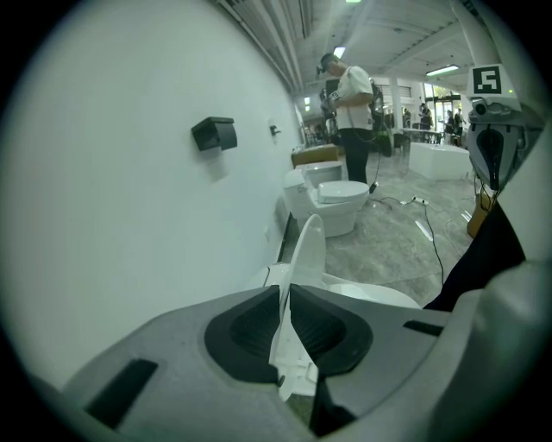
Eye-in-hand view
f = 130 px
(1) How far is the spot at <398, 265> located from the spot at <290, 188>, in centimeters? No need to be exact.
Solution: Around 102 cm, point to point.
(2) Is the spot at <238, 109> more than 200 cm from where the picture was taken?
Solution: no
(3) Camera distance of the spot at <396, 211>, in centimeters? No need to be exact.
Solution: 121 cm or so.
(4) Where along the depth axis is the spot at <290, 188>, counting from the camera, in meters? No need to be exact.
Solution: About 0.96 m from the camera.
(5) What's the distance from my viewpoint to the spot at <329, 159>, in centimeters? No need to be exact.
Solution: Around 200 cm.
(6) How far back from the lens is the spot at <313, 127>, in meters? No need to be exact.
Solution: 4.17 m.
